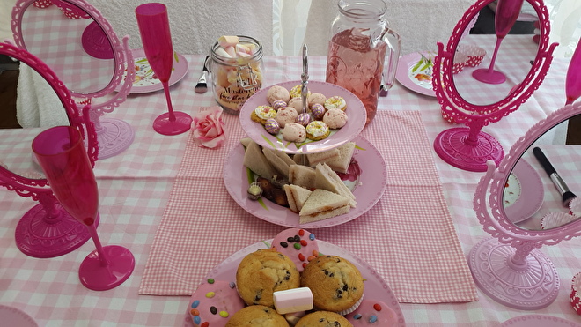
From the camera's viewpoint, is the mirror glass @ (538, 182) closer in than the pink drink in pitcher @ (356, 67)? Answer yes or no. yes
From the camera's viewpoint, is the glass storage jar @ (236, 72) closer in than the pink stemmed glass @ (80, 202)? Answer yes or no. no
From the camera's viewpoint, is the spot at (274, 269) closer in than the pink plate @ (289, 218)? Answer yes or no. yes
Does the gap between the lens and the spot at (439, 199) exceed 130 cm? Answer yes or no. no
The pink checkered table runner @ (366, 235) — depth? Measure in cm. 80.0
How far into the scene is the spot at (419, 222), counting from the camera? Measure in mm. 821
